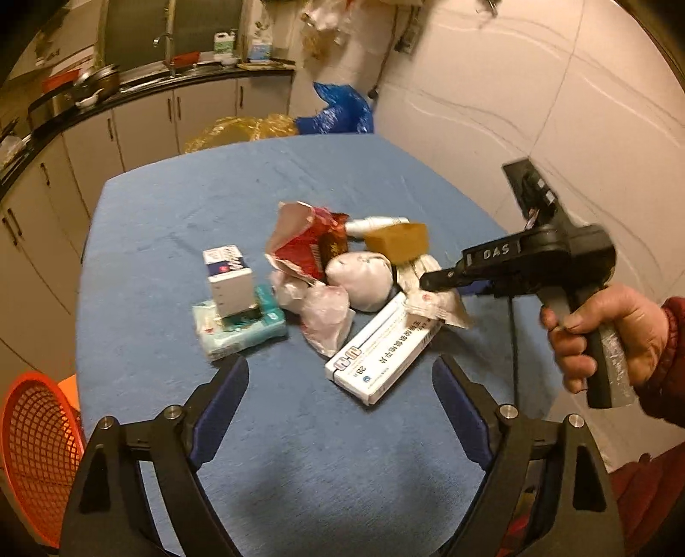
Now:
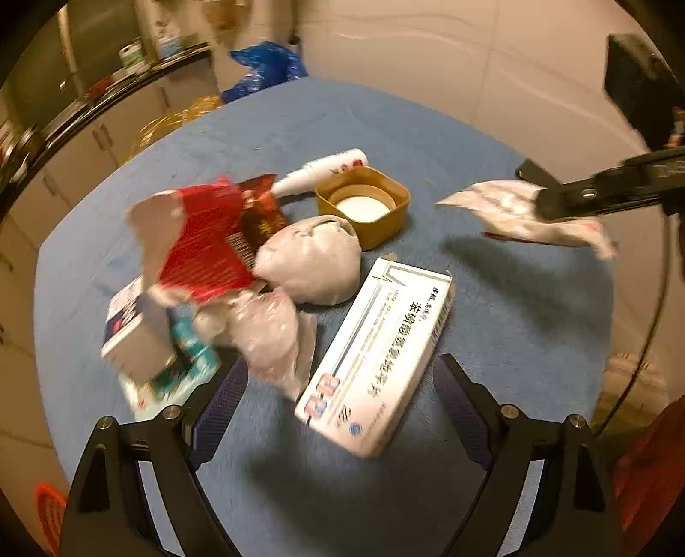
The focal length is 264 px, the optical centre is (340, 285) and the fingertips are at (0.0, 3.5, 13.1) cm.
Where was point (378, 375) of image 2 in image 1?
[386, 352]
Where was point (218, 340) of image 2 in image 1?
[292, 304]
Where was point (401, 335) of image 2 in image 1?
[405, 335]
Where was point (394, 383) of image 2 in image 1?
[396, 359]
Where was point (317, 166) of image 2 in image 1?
[376, 221]
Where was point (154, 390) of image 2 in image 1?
[224, 324]
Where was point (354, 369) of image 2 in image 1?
[372, 347]
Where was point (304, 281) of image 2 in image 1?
[356, 288]
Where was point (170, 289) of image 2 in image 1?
[281, 261]
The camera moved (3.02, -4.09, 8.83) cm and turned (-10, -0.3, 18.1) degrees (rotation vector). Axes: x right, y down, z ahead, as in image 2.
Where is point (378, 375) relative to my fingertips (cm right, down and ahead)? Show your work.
Same point in image 1: (386, 352)
Lens distortion: small
Without the rotation = (386, 352) rotated by (10, 0.3, -18.1) degrees = (397, 288)
Parallax in y = 288 - 375 = -87 px
Pixels from centre = 288 - 285 = 3 px
Depth = (focal length * move down - pixels from centre * move ahead) / parallax = (264 * (-4.09) - 3 * 8.83) / (-87) = (-1079.76 - 26.49) / (-87) = -1106.25 / (-87) = 12.7 cm
Right of the camera: about 1.9 cm
Down from the camera: about 4.6 cm
From the fingertips = (right, down, depth) - fingertips = (1.9, 4.6, 12.7) - (0.0, 3.5, 13.1) = (1.9, 1.1, -0.4) cm
Between the fingers? yes
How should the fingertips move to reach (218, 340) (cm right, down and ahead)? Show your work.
Same point in image 1: (292, 304)
Lens distortion: too large to triangulate
Depth: about 13.3 cm
Right of the camera: about -6.8 cm
Down from the camera: about 3.1 cm
From the fingertips = (right, down, depth) - fingertips = (-6.8, 3.1, 13.3) - (0.0, 3.5, 13.1) = (-6.8, -0.4, 0.2) cm
Between the fingers? no
